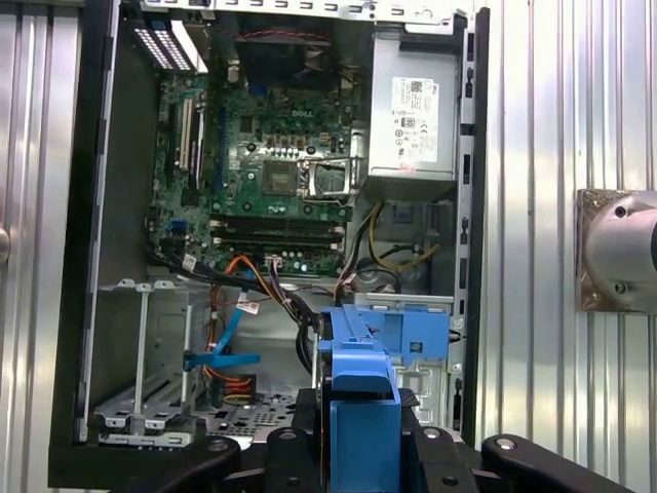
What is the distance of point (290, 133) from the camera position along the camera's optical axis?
1.673 ft

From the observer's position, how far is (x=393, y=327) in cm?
35.4

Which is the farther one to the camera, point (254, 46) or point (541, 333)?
point (541, 333)

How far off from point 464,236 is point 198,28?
12.71 inches

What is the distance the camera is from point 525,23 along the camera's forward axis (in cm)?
54.5

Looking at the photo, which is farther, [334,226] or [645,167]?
[645,167]

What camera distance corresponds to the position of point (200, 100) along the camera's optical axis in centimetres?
50.6

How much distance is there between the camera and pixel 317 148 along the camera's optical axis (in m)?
0.51

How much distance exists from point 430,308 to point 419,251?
164mm

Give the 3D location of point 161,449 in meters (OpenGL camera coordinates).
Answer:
(-0.137, -0.166, -0.337)

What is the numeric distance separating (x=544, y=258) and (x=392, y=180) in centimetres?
28.1

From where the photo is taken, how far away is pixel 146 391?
42.3cm

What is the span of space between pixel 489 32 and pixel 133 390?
0.49 m

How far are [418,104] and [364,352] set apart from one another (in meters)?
0.30

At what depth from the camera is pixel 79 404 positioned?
1.128ft

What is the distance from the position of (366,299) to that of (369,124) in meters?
0.16

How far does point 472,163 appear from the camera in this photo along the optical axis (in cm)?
35.9

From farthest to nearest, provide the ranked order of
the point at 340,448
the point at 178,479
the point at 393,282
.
the point at 393,282 → the point at 340,448 → the point at 178,479

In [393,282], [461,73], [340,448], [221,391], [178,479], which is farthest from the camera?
[393,282]

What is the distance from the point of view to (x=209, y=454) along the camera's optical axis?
0.341ft

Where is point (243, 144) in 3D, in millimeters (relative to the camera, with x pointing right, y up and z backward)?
(-103, 133, -508)

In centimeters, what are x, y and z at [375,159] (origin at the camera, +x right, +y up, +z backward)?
(4.4, 8.2, -36.8)

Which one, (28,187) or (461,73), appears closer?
(461,73)
